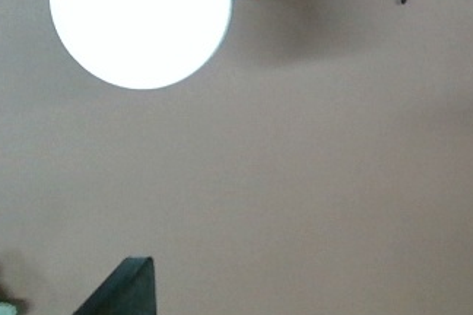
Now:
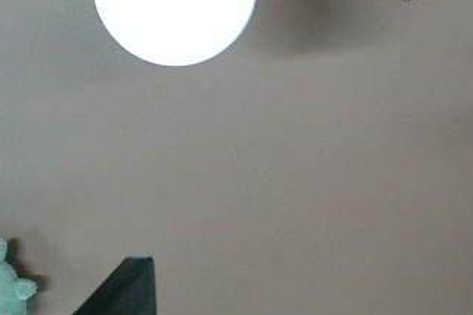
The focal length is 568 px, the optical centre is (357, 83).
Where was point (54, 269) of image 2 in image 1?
[35, 291]
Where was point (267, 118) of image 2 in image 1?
[254, 132]
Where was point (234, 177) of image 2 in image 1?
[220, 193]
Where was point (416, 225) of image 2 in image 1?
[414, 240]
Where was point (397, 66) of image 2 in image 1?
[391, 74]
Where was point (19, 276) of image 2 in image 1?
out of view
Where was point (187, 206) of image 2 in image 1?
[172, 224]
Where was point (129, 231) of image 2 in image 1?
[112, 251]
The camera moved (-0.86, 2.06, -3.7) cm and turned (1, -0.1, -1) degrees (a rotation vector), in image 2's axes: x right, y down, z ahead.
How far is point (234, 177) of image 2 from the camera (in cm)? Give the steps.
Match in image 1: (220, 193)
Lens distortion: small
With the camera's turn undone = (220, 193) rotated by (-1, 0.1, 1) degrees = (219, 201)
Shift in y = 201 − 177 = 24 px
Pixels from centre = 201 − 83 = 118 px
Depth = (focal length × move down − pixels from centre × move ahead) ÷ shift = (568 × 2.06 − 118 × (-3.7)) ÷ 24 = (1170.08 − (-436.6)) ÷ 24 = 1606.68 ÷ 24 = 66.9 cm
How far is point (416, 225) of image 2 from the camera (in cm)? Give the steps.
Match in image 1: (414, 240)
Lens distortion: small
With the camera's turn undone = (414, 240) rotated by (-1, 0.1, 1) degrees = (412, 252)
Shift in y = 252 − 225 = 27 px
Pixels from centre = 252 − 83 = 169 px
Depth = (focal length × move down − pixels from centre × move ahead) ÷ shift = (568 × 2.06 − 169 × (-3.7)) ÷ 27 = (1170.08 − (-625.3)) ÷ 27 = 1795.38 ÷ 27 = 66.5 cm
